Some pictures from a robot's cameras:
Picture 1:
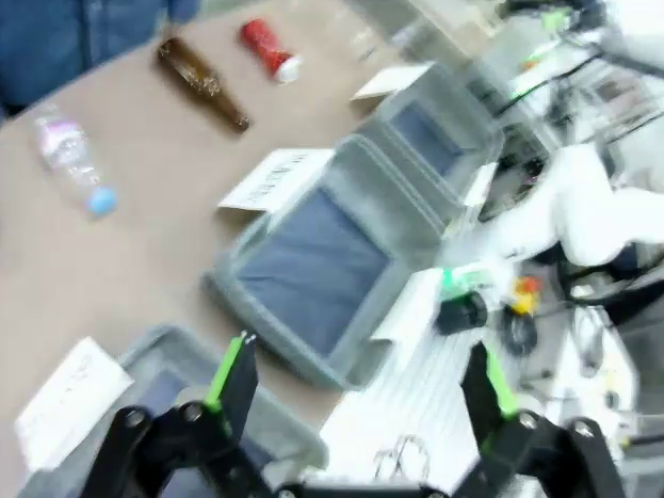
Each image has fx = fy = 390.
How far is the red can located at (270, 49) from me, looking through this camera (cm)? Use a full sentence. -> The red can located at (270, 49) has a depth from the camera of 59.4 centimeters.
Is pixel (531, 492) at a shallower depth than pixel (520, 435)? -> no
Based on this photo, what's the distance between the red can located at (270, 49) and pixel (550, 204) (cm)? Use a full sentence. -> Going straight from the red can located at (270, 49) to pixel (550, 204) covers 60.7 centimeters.
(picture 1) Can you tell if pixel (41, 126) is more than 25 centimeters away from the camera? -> yes
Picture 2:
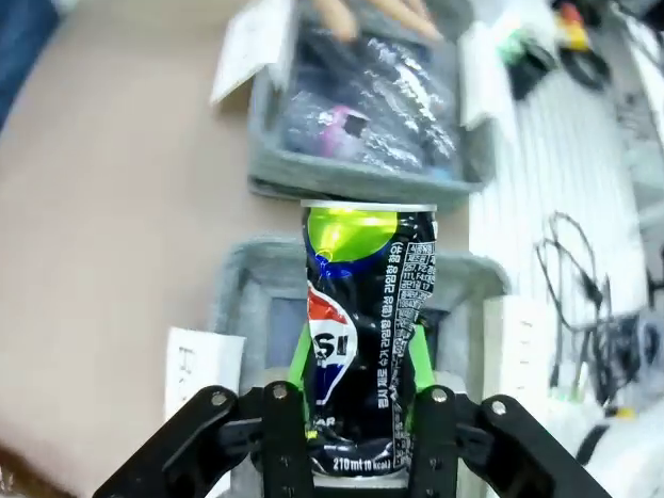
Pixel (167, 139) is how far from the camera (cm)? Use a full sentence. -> Pixel (167, 139) has a depth from the camera of 38.0 centimeters.
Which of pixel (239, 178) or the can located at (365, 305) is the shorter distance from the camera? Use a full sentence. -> Between the can located at (365, 305) and pixel (239, 178), the nearer to the camera turns out to be the can located at (365, 305).
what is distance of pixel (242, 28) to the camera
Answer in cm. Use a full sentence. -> Judging by eye, pixel (242, 28) is 36.7 centimeters from the camera.
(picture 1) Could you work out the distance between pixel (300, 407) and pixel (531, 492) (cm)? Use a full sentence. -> The actual distance between pixel (300, 407) and pixel (531, 492) is close to 60.3 centimeters.
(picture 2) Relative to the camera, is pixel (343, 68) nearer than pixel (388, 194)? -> no
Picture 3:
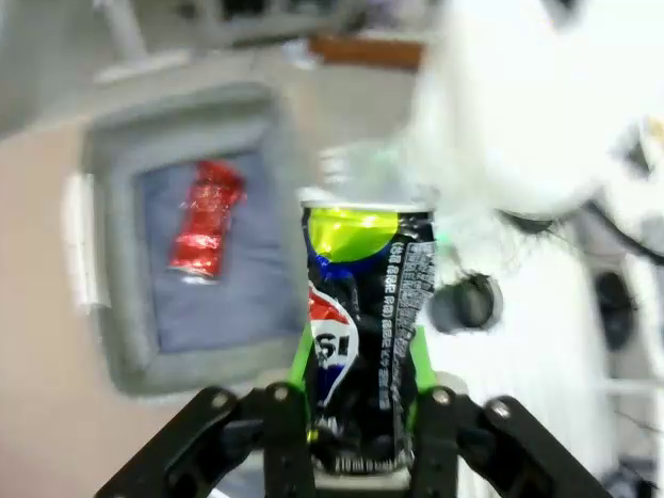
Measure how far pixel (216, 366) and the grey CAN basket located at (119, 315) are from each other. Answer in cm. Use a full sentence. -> A straight line from pixel (216, 366) to the grey CAN basket located at (119, 315) would be 11.4 centimeters long.
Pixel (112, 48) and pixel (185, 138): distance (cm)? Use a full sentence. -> The real-world distance between pixel (112, 48) and pixel (185, 138) is approximately 153.2 centimeters.
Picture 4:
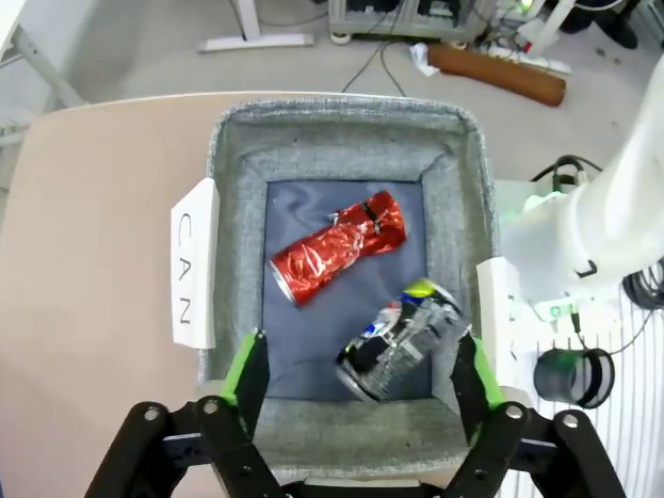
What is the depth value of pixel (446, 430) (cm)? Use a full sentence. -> Pixel (446, 430) has a depth from the camera of 30.5 centimeters.
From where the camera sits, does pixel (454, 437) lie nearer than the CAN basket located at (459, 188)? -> yes
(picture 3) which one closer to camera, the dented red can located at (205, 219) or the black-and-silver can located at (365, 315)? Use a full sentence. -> Between the dented red can located at (205, 219) and the black-and-silver can located at (365, 315), the one closer to the camera is the black-and-silver can.
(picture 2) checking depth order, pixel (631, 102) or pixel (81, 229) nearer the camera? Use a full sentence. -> Depth-wise, of pixel (631, 102) and pixel (81, 229), the nearer is pixel (81, 229).
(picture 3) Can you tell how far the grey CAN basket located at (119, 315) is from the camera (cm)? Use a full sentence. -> The camera sees the grey CAN basket located at (119, 315) at a depth of 35.1 centimeters.
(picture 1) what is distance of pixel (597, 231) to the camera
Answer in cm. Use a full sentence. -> The distance from the camera to pixel (597, 231) is 55.7 centimeters.
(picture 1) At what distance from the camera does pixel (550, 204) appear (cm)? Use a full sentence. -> The distance from the camera to pixel (550, 204) is 69.3 centimeters.
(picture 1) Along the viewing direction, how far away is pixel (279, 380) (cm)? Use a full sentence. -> From the lens, pixel (279, 380) is about 46.6 centimeters away.
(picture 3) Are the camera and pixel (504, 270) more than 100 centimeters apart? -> no
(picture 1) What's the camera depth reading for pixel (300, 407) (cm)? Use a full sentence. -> The scene depth at pixel (300, 407) is 46.7 centimeters.
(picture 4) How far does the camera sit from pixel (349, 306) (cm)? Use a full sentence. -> The z-distance from the camera to pixel (349, 306) is 35.9 centimeters.
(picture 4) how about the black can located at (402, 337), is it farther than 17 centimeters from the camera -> yes
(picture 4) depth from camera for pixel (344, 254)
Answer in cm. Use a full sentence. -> From where the picture was taken, pixel (344, 254) is about 33.1 centimeters away.
